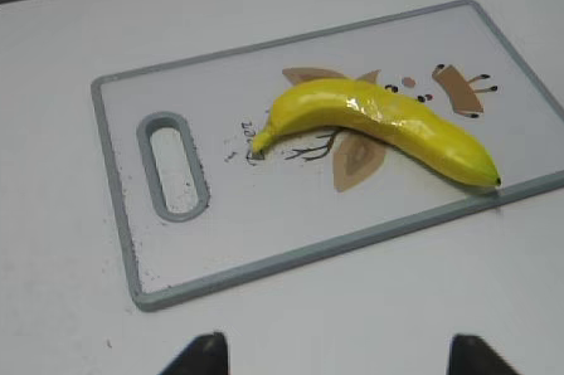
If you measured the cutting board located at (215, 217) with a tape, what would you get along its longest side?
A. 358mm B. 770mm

A

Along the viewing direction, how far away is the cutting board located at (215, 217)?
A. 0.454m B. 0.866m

A

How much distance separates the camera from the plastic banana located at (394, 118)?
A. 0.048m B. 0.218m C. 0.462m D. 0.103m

C

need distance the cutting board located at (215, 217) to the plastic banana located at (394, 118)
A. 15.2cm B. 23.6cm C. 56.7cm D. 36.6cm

A

